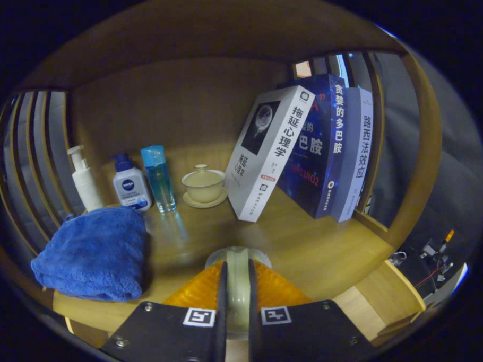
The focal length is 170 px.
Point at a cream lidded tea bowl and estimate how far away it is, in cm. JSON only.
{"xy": [203, 183], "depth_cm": 28.7}
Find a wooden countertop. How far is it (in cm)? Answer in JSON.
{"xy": [314, 243], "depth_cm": 22.5}
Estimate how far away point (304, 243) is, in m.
0.23
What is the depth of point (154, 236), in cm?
25.2
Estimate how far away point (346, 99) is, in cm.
17.3
